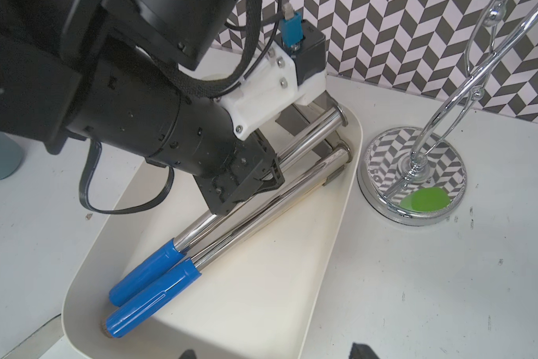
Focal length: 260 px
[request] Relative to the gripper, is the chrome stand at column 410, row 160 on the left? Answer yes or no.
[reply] no
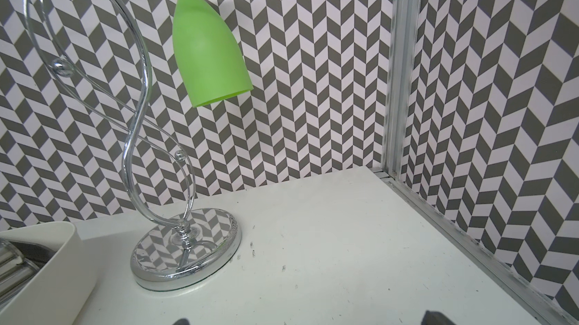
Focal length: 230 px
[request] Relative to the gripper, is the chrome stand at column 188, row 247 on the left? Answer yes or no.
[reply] yes
